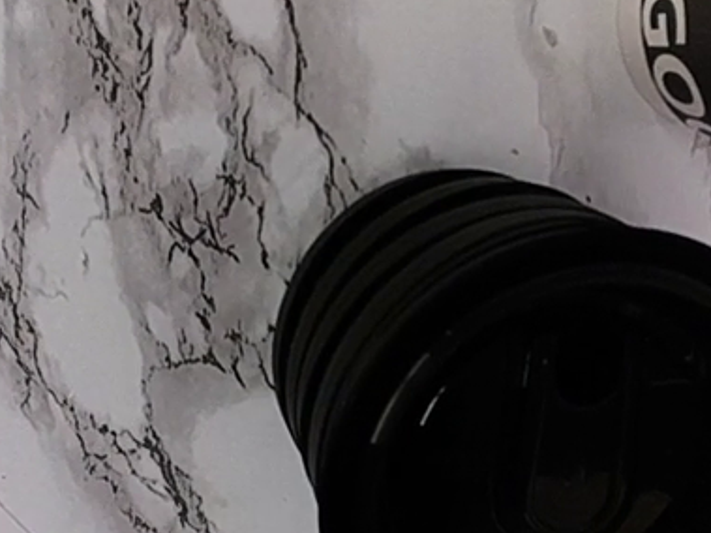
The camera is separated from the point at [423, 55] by 15.7 centimeters.
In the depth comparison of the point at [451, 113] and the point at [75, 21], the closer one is the point at [75, 21].
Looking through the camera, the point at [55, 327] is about 14.9 centimeters away.
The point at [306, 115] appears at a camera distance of 15.3 centimeters.
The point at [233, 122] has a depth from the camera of 14.8 centimeters.
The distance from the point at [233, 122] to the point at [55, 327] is 6.7 centimeters.
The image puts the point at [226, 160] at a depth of 15.0 centimeters.
